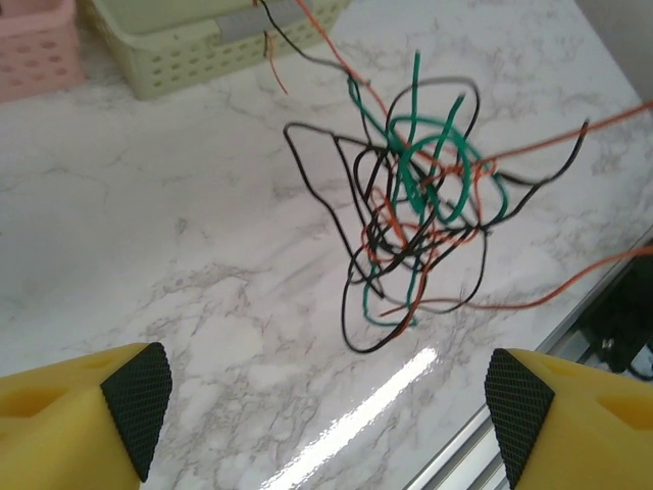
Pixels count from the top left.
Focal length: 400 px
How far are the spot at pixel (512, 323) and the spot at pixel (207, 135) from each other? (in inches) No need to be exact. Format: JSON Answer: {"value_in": 13}
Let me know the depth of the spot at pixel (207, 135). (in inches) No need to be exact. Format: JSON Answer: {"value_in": 13}
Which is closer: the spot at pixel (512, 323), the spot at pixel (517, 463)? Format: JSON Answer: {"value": "spot at pixel (517, 463)"}
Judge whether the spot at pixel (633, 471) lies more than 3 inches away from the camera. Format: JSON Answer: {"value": false}
